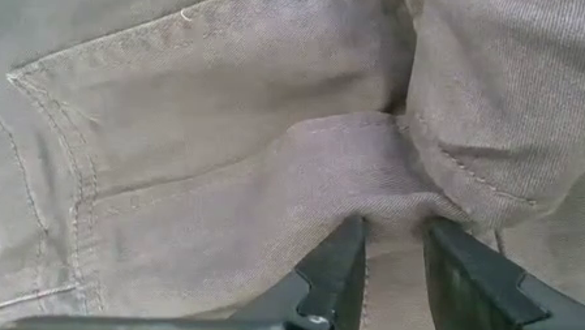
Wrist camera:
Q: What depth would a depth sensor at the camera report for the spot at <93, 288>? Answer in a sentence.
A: Judging by eye, the spot at <93, 288> is 162 millimetres from the camera.
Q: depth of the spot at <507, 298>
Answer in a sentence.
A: From the lens, the spot at <507, 298> is about 61 millimetres away.
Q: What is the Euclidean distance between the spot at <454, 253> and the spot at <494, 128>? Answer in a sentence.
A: The straight-line distance between the spot at <454, 253> and the spot at <494, 128> is 32 millimetres.
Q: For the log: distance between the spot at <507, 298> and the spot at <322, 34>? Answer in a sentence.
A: The real-world distance between the spot at <507, 298> and the spot at <322, 34> is approximately 88 millimetres.
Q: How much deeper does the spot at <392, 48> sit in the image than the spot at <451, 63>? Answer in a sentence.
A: The spot at <392, 48> is farther from the camera than the spot at <451, 63> by 24 millimetres.
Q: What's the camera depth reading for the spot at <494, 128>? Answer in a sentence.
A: In camera coordinates, the spot at <494, 128> has a depth of 91 millimetres.
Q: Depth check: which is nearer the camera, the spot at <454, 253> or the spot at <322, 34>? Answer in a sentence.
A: Depth-wise, of the spot at <454, 253> and the spot at <322, 34>, the nearer is the spot at <454, 253>.
